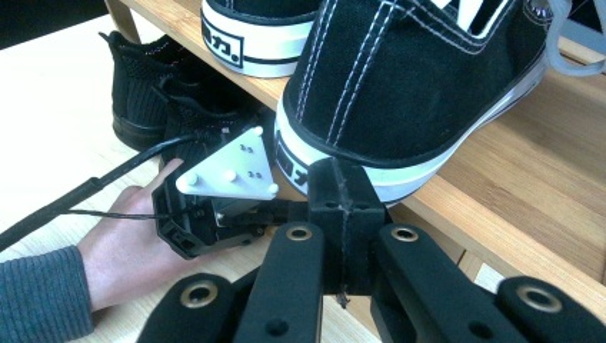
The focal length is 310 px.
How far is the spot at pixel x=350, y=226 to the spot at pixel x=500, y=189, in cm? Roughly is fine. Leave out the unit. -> 12
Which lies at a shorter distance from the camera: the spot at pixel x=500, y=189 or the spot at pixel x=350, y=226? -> spot at pixel x=350, y=226
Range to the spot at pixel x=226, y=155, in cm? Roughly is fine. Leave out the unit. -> 20
